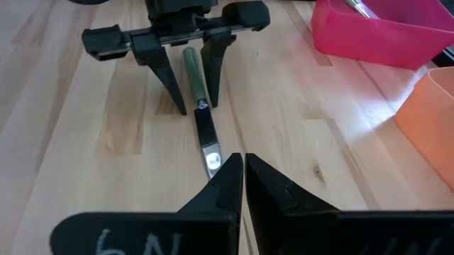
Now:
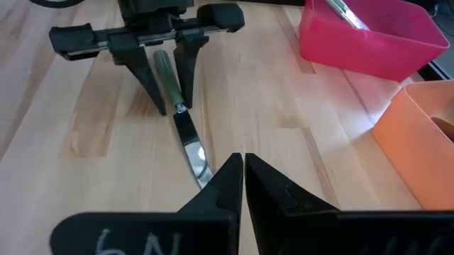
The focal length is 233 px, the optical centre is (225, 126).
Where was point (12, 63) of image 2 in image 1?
[39, 68]
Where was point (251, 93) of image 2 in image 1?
[273, 87]
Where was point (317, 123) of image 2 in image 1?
[340, 113]
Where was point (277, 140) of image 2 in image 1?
[304, 131]
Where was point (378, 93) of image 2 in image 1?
[395, 81]
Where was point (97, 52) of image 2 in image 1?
[125, 52]
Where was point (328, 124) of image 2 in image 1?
[350, 114]
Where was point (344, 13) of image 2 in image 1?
[356, 5]
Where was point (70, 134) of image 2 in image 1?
[104, 134]
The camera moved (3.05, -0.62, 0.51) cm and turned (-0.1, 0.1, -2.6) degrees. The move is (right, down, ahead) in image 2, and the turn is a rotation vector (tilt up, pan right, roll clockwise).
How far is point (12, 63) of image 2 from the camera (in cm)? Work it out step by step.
Match in image 1: (39, 68)
Lens distortion: small
Corrected for the turn = (39, 68) rotated by (0.1, -0.1, 2.6) degrees = (41, 59)
Disparity in x = 41 - 12 = 29 px
Pixels from centre = 41 - 225 = -184 px
Depth = (focal length × move right - pixels from centre × move ahead) / disparity = (233 × 3.05 - (-184) × 0.51) / 29 = (710.65 - (-93.84)) / 29 = 804.49 / 29 = 27.7 cm
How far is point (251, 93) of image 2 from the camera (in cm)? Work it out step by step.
Match in image 1: (273, 87)
Lens distortion: small
Corrected for the turn = (273, 87) rotated by (0.1, -0.1, 2.6) degrees = (274, 89)
Disparity in x = 274 - 251 = 23 px
Pixels from centre = 274 - 225 = 49 px
Depth = (focal length × move right - pixels from centre × move ahead) / disparity = (233 × 3.05 - 49 × 0.51) / 23 = (710.65 - 24.99) / 23 = 685.66 / 23 = 29.8 cm
